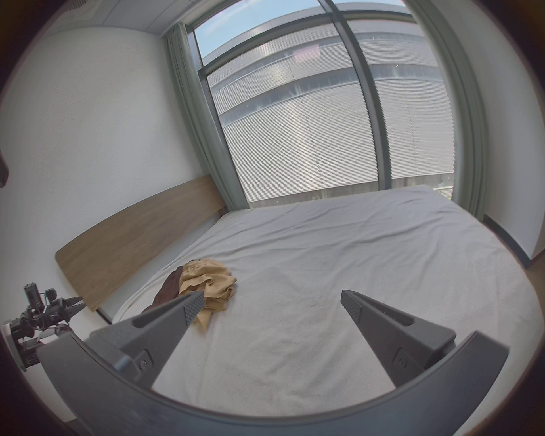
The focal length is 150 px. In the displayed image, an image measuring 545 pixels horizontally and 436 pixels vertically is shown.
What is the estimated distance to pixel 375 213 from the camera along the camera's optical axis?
76.7cm

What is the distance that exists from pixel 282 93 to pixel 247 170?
2.664 ft

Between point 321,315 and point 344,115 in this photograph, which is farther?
point 344,115

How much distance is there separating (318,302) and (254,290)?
251 mm

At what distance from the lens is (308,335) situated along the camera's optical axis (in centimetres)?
33.0

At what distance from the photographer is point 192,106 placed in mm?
1122

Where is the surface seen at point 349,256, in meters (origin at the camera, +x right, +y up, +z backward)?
(0.317, -0.154, -0.549)

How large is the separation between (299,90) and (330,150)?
58.8 cm

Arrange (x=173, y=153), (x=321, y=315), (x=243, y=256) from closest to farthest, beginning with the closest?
1. (x=321, y=315)
2. (x=243, y=256)
3. (x=173, y=153)

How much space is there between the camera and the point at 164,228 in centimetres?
96.9

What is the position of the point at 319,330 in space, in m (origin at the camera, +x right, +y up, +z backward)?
(0.129, -0.305, -0.334)

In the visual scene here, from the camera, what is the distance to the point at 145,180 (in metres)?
0.913

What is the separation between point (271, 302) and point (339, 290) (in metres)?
0.233

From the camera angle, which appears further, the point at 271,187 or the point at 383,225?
the point at 271,187

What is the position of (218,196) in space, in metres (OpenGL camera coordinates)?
(-0.583, 0.248, -1.561)

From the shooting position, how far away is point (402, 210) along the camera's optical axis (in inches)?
27.14

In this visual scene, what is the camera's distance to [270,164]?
1372 millimetres

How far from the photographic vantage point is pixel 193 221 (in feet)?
3.995

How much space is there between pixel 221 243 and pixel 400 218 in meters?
1.100

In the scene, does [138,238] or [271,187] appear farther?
[271,187]

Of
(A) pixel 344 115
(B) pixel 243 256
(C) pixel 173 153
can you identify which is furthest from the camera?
(C) pixel 173 153

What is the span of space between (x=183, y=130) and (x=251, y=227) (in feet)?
4.139

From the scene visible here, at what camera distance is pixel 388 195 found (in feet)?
2.962
